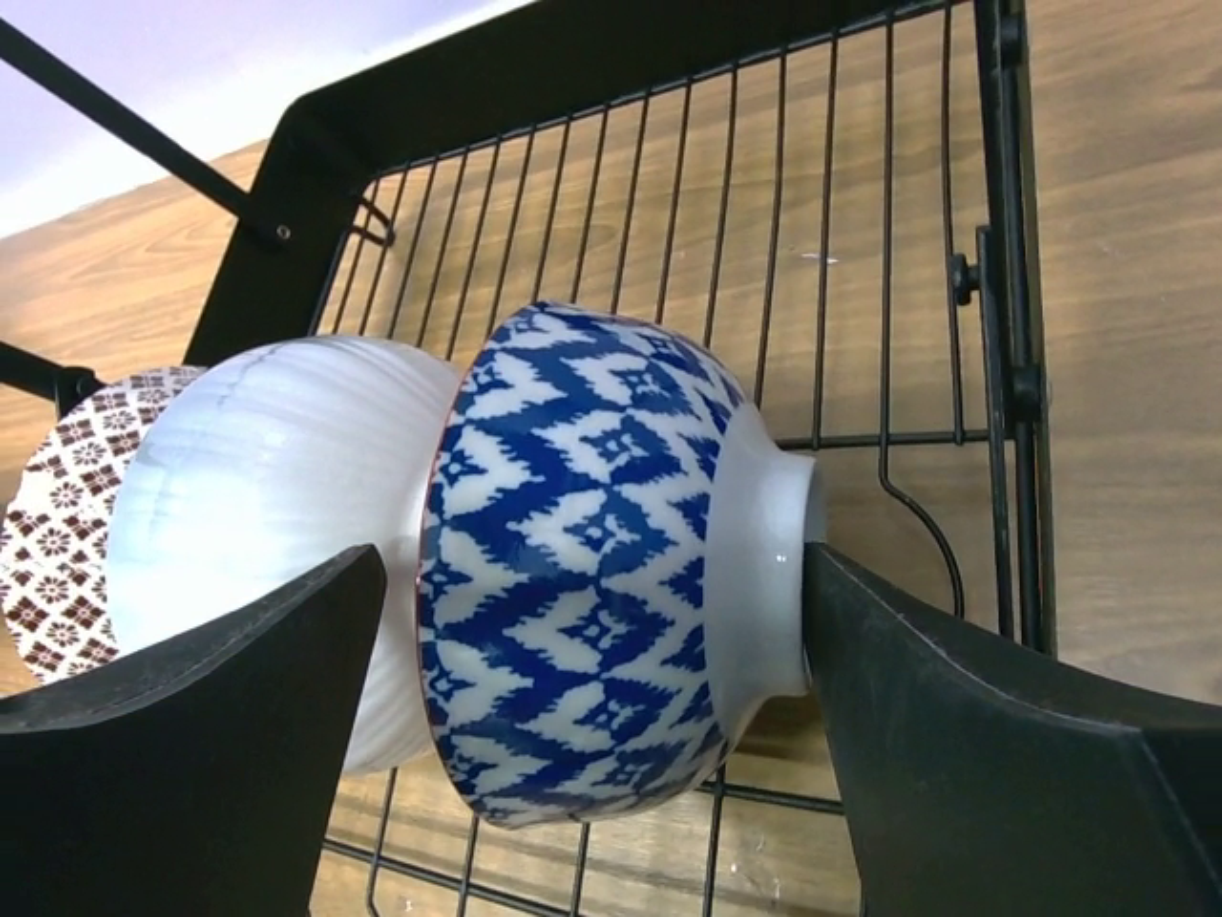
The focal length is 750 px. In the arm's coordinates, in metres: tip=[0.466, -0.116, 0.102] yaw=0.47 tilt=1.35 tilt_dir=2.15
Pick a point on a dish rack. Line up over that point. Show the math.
Dish rack: pixel (791, 182)
Where the gripper would land: (585, 561)
Offset right in the picture ≈ 0.039 m
Offset up in the picture ≈ 0.158 m
Picture right, in the arm's axes = (cos(yaw), sin(yaw)) = (cos(0.47), sin(0.47)) = (0.892, 0.453)
Picture up, in the arm's axes = (-sin(yaw), cos(yaw)) = (-0.453, 0.892)
Move = offset right × picture right + offset up × picture up = 0.039 × (0.892, 0.453) + 0.158 × (-0.453, 0.892) = (-0.037, 0.159) m
Target = tip + move = (0.466, -0.116) + (-0.037, 0.159) = (0.429, 0.043) m
Length of the move = √((-0.037)² + 0.159²) = 0.163 m
Lined up before moving (within 0.02 m)? 0.163 ≥ 0.02, so no
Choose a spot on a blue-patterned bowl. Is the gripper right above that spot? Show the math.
Blue-patterned bowl: pixel (600, 539)
Where the gripper would land: (585, 561)
Offset right in the picture ≈ 0.017 m
Offset up in the picture ≈ -0.006 m (measured in the arm's xy plane; from this camera angle, the point appears above the landing spot)
Picture right, in the arm's axes = (cos(yaw), sin(yaw)) = (cos(0.47), sin(0.47)) = (0.892, 0.453)
Picture up, in the arm's axes = (-sin(yaw), cos(yaw)) = (-0.453, 0.892)
Move = offset right × picture right + offset up × picture up = 0.017 × (0.892, 0.453) + (-0.006) × (-0.453, 0.892) = (0.018, 0.002) m
Target = tip + move = (0.466, -0.116) + (0.018, 0.002) = (0.484, -0.114) m
Length of the move = √(0.018² + 0.002²) = 0.018 m
Lined up (within 0.02 m)? 0.018 < 0.02, so yes
